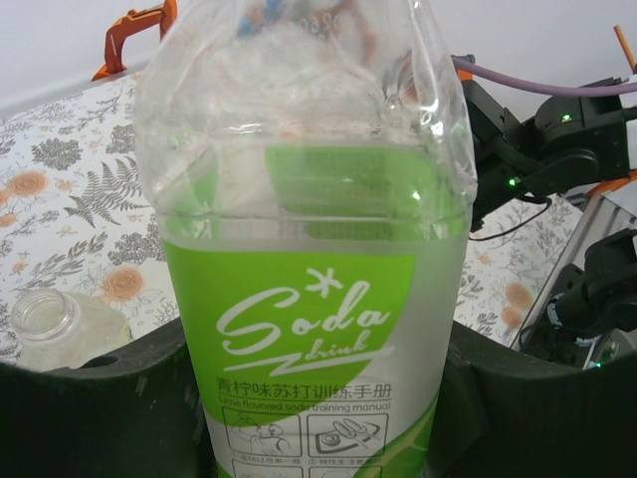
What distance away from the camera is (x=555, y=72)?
0.643 meters

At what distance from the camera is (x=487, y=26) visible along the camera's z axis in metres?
0.673

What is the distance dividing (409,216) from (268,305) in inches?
1.00

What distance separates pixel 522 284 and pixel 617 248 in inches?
5.40

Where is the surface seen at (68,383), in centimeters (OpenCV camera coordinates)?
(-2.2, 1.3, 3.5)

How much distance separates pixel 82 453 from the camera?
0.039 metres

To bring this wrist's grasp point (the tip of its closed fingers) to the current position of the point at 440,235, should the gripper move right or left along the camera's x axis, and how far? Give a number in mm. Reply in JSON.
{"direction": "right", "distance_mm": 18}

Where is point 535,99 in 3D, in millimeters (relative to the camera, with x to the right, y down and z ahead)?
(391, -249, 683)

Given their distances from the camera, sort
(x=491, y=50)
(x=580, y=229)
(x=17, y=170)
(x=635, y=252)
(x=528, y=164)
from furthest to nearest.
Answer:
(x=491, y=50)
(x=580, y=229)
(x=17, y=170)
(x=635, y=252)
(x=528, y=164)

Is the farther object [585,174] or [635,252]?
[635,252]

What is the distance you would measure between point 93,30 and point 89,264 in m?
0.391

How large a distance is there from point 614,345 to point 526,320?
137mm

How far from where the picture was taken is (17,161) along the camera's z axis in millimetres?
500

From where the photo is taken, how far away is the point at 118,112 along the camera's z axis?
1.923 feet

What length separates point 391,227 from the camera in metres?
0.058

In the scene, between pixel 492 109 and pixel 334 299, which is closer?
pixel 334 299

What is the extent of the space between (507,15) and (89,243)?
724 millimetres

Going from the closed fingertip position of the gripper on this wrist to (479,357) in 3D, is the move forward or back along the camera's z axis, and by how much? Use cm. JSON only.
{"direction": "back", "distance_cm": 7.4}

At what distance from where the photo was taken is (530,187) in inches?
13.34

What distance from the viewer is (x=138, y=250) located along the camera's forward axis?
0.463 m

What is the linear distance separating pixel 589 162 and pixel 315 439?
0.328 metres

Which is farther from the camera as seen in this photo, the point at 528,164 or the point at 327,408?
the point at 528,164

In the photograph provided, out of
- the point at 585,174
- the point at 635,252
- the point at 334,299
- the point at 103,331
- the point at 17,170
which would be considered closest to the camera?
the point at 334,299

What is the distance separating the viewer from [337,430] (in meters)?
0.071

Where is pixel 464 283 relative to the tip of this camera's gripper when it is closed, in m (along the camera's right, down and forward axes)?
(0.203, 0.040, 0.381)

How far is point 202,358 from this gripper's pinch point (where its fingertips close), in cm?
8.3

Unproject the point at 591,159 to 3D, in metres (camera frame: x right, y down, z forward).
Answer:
(0.214, -0.062, 0.299)
